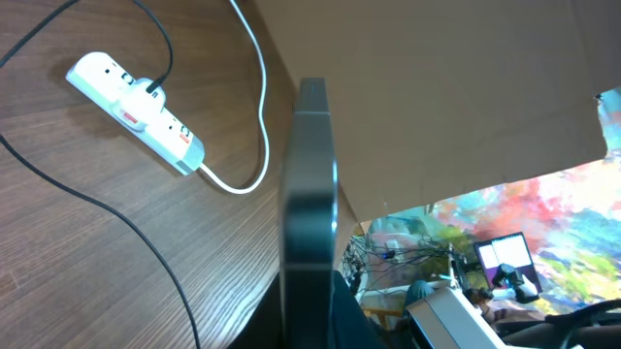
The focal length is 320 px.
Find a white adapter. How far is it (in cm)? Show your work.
Location: (98, 77)
Edges: (126, 128), (160, 86)
Apparent size = √((160 − 126)² + (128 − 86)²) = 54 px
True size ≈ 7.4 cm
Distance from the camera = focal length × true size / apparent size = 320 × 7.4 / 54 = 43.9 cm
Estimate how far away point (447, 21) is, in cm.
71.9
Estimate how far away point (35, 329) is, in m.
0.304
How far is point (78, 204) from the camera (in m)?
0.365
